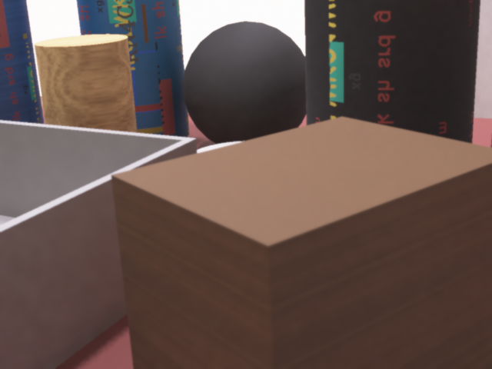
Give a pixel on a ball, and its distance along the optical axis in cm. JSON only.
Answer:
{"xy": [245, 83], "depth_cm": 32.6}

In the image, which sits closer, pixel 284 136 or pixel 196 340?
pixel 196 340

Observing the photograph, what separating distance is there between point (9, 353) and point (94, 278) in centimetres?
3.3

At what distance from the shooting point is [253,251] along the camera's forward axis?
11.8 cm

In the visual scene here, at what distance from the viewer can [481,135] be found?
374 millimetres

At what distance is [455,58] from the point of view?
0.248 meters

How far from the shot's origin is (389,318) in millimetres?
140

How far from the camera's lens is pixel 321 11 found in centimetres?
25.3

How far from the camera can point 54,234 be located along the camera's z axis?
0.576ft

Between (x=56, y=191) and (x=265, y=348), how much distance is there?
163mm

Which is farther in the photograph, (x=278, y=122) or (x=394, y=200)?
(x=278, y=122)

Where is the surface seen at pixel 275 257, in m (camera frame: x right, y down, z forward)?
(0.005, 0.012, 0.116)

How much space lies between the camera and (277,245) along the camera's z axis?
116 millimetres

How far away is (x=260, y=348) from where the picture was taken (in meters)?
0.124

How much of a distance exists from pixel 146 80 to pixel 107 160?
114 millimetres

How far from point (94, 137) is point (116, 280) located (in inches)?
2.62

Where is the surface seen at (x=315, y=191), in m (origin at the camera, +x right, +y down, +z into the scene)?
(0.014, 0.001, 0.139)

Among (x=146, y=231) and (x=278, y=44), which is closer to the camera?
(x=146, y=231)
